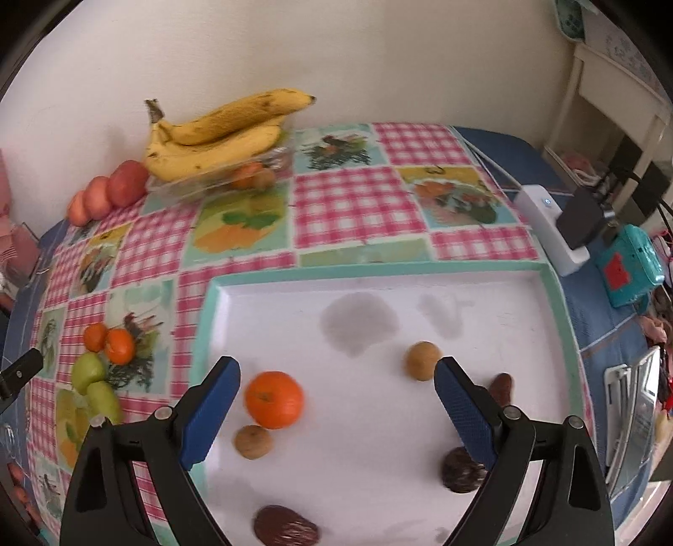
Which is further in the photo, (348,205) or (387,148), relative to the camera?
(387,148)

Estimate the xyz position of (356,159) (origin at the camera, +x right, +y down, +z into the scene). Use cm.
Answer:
(2.7, -16.6, 30.2)

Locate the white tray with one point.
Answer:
(566,311)

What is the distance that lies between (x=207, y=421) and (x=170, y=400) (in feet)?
0.485

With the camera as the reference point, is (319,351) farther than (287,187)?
No

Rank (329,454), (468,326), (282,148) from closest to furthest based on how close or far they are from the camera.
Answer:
(329,454), (468,326), (282,148)

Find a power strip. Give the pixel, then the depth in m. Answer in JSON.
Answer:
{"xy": [551, 235], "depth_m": 0.208}

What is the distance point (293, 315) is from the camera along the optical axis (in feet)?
0.658

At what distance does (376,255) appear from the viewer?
0.718ft

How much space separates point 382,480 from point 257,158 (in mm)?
295

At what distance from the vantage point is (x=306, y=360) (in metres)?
0.184

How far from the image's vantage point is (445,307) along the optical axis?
0.194 metres

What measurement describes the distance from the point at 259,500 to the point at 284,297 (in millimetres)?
164

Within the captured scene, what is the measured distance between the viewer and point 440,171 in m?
0.284

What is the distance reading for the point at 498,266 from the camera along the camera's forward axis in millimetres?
183

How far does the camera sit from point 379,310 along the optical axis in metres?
0.198

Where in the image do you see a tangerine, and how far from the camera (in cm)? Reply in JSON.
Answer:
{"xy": [274, 399], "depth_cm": 14.1}

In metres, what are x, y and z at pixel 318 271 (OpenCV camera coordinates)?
(-0.013, -0.013, 0.189)

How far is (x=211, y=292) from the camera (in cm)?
18.5

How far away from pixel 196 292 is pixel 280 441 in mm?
153
